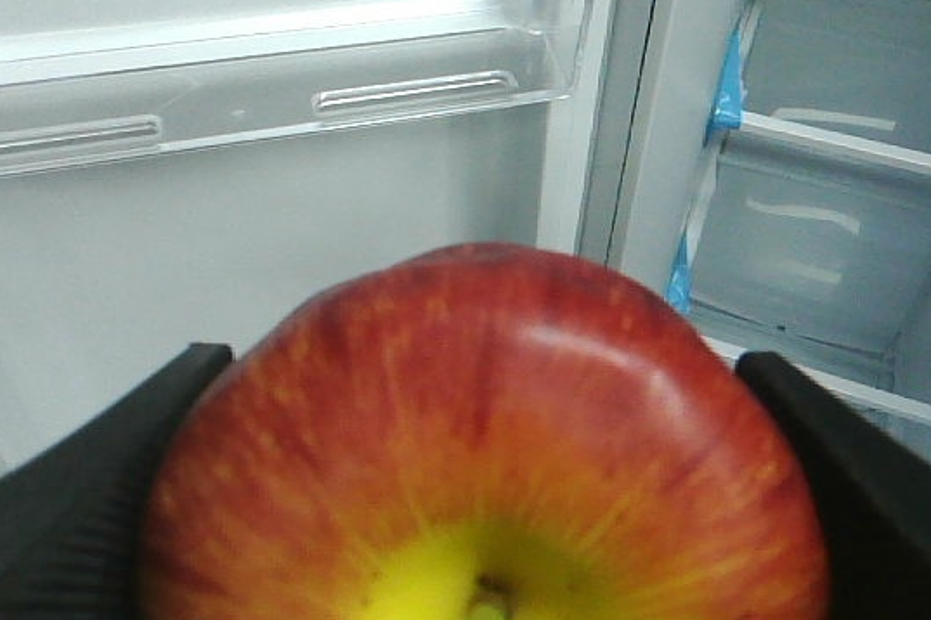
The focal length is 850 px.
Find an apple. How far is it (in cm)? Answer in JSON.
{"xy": [484, 440], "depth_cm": 8.6}
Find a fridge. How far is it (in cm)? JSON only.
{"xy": [266, 54], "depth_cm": 35.2}
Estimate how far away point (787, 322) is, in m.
1.169
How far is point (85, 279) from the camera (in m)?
0.430
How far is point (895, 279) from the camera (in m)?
1.068
